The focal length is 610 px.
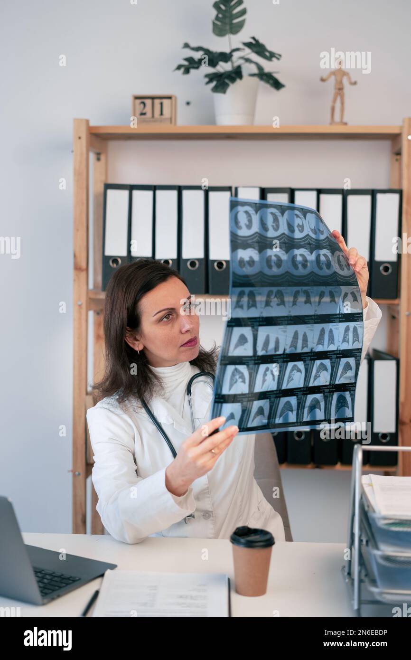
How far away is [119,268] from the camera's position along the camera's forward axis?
5.11 ft

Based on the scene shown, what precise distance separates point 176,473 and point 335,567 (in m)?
0.32

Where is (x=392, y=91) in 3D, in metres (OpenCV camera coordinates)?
(0.70, -0.88, 2.26)

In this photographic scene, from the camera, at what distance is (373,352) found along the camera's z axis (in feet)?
7.53

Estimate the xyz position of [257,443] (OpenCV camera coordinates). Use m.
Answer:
(0.14, 0.31, 1.65)

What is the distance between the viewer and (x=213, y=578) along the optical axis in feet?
3.34

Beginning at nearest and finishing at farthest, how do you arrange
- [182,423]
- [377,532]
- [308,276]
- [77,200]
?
[377,532] < [308,276] < [182,423] < [77,200]

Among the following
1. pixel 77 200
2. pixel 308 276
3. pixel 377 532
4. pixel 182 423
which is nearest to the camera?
pixel 377 532

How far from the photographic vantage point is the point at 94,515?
227 cm

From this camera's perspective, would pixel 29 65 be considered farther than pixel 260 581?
Yes

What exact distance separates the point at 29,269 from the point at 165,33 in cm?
104

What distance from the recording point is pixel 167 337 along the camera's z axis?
1456 millimetres

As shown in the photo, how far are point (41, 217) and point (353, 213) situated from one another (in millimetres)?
1186

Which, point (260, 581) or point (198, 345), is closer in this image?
point (260, 581)

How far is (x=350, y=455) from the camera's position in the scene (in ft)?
7.06

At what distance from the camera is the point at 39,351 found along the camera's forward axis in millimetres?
2414

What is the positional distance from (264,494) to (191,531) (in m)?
0.31

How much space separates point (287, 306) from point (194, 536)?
0.59 meters

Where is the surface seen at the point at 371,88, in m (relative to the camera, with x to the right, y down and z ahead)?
(0.62, -0.90, 2.27)

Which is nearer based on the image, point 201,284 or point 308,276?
point 308,276

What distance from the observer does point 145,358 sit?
1.55 metres

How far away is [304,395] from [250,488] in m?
0.43

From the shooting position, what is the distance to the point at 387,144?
228 centimetres
